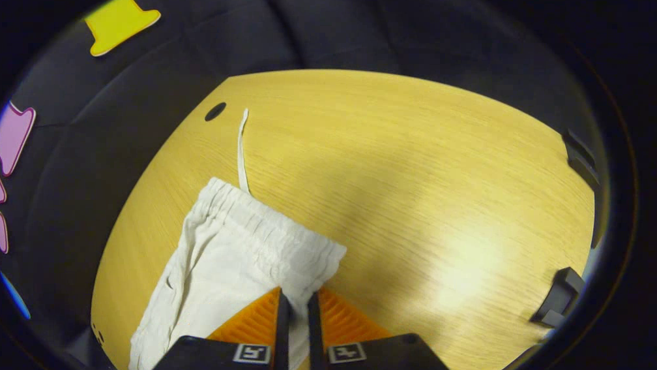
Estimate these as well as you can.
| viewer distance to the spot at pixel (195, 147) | 290 mm |
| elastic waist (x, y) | (267, 233) |
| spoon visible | false |
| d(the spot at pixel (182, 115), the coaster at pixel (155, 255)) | not visible |
